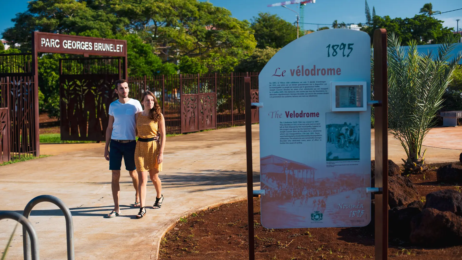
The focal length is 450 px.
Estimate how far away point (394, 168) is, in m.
6.94
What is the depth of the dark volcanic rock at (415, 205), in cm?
502.3
